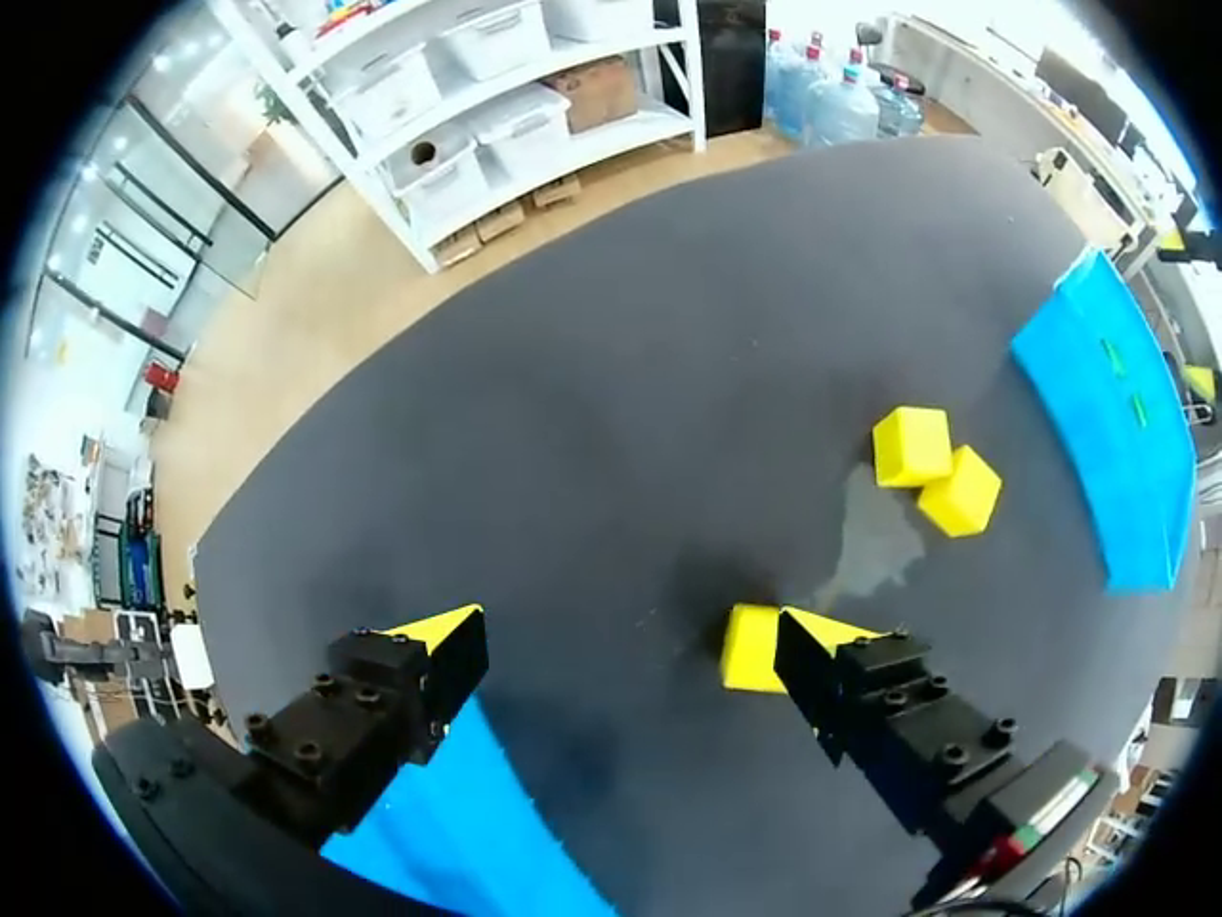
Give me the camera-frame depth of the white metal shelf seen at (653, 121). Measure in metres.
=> 1.094
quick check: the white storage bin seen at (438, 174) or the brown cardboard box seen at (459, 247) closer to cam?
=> white storage bin
